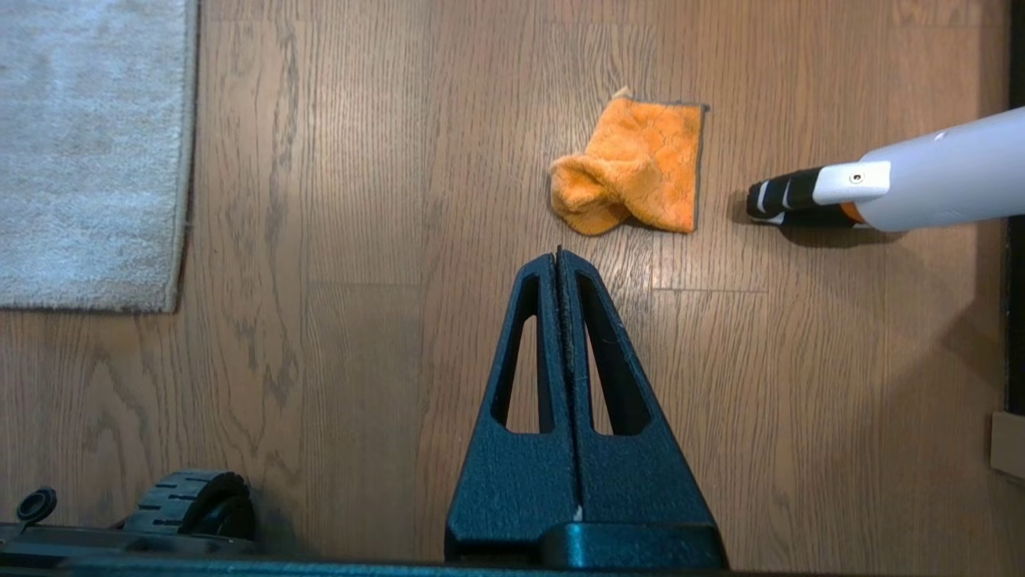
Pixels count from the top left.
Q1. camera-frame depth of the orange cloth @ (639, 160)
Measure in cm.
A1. 52 centimetres

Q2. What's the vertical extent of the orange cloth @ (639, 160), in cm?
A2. 7 centimetres

